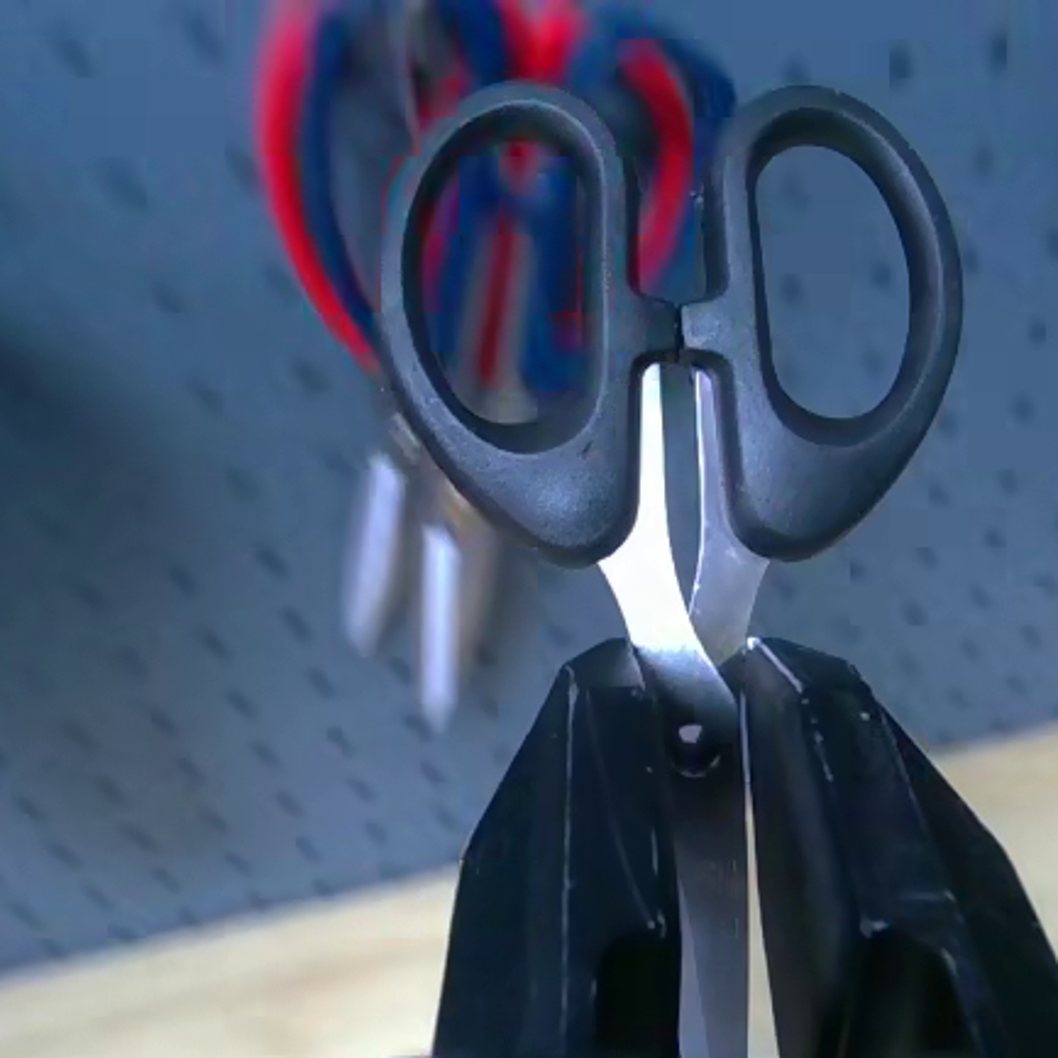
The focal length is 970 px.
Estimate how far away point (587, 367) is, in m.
0.098
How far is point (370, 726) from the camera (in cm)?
31.2
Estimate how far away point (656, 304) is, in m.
0.100
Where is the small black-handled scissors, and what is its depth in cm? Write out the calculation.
Pixel: (570, 482)
Edge pixels: (487, 512), (915, 158)
Apparent span = sqrt((915 - 487)**2 + (512 - 158)**2) = 555 px
Real span ~ 6.0 cm
Depth = focal length * real span / apparent span = 970 * 6.0 / 555 = 10.5 cm
